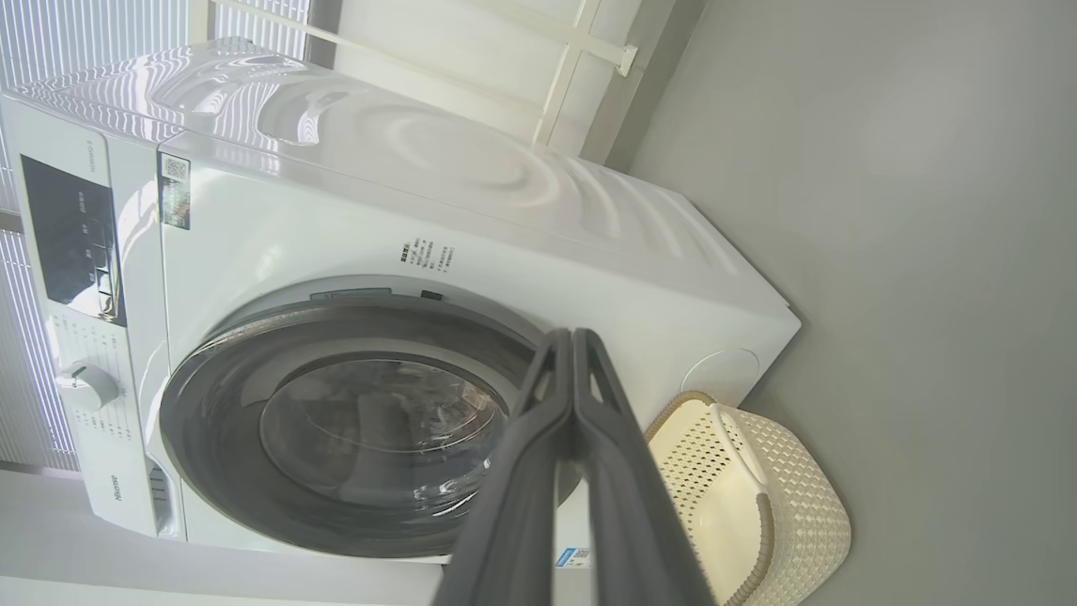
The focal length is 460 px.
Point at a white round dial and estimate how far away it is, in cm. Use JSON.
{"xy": [85, 386], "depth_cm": 47.7}
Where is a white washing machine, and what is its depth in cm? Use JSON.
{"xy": [316, 250], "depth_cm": 43.7}
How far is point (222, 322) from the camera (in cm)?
46.1
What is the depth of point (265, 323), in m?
0.42
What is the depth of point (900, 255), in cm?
51.2
